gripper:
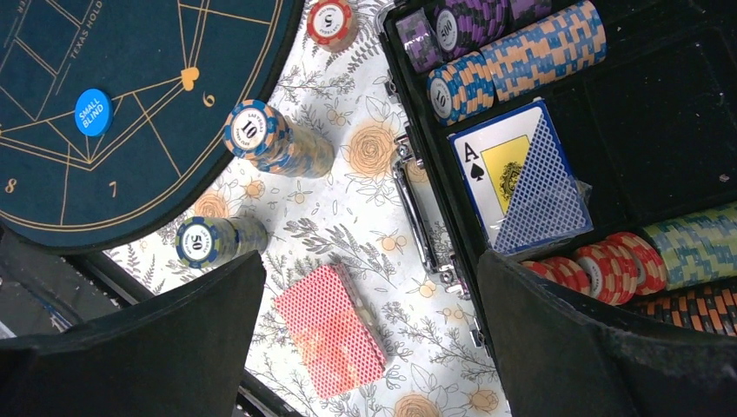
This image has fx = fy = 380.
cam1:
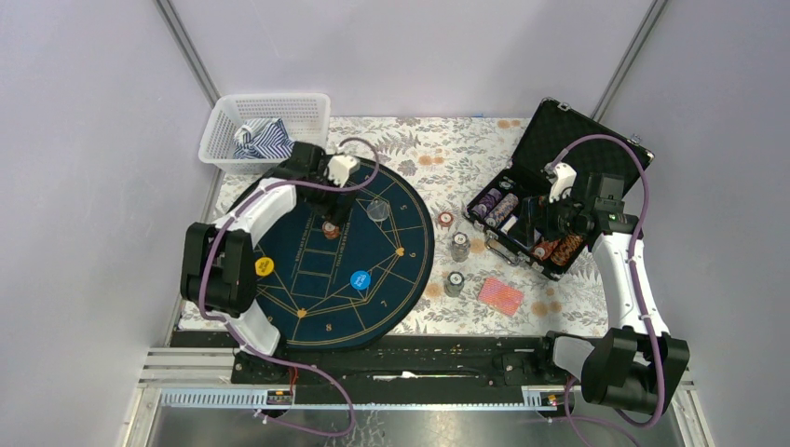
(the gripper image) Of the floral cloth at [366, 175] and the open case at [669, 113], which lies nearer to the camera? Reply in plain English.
The open case is closer to the camera.
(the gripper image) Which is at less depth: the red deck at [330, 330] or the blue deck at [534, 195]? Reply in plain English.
The blue deck is closer to the camera.
